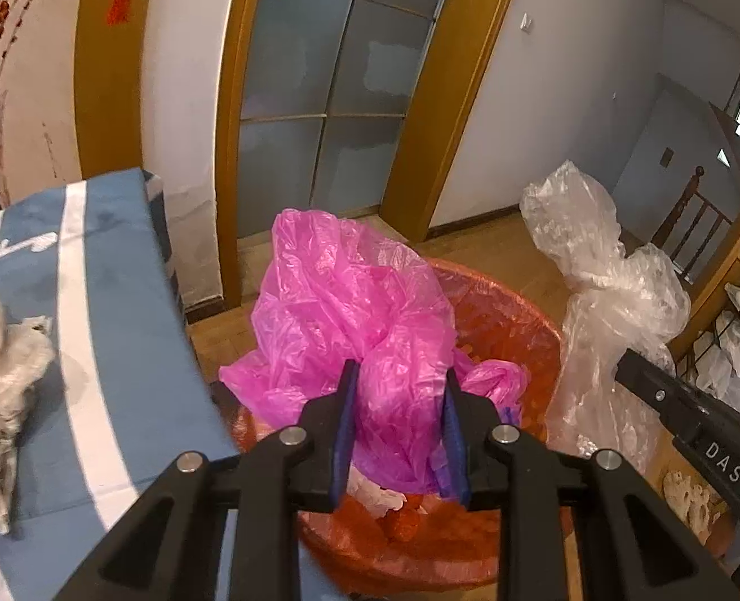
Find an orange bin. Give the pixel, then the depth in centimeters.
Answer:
(514, 313), 32.0 centimeters

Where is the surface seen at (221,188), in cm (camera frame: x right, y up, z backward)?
(-40.8, 29.6, -84.3)

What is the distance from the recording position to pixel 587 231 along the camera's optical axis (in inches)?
6.23

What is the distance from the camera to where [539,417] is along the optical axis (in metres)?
0.303

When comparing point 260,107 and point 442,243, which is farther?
point 442,243

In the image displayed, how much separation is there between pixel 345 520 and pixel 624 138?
4.894 meters

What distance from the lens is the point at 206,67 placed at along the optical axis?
1.952 feet

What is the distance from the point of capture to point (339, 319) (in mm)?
126

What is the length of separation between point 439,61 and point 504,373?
1.527 meters

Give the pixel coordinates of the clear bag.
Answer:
[599,279]

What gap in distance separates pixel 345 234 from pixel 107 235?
25.4cm

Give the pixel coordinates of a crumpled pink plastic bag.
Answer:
(345, 313)

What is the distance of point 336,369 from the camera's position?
4.59 inches

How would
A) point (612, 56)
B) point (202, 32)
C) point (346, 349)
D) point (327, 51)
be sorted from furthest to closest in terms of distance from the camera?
point (612, 56) → point (327, 51) → point (202, 32) → point (346, 349)

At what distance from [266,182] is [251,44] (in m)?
0.566

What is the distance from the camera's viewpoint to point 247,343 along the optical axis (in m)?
1.123

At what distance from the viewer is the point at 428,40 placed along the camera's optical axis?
47.17 inches

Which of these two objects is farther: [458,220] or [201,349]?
[458,220]

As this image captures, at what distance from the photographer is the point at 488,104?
133.8cm

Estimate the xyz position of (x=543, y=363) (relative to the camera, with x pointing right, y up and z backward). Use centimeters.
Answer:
(16.7, -6.3, -30.4)
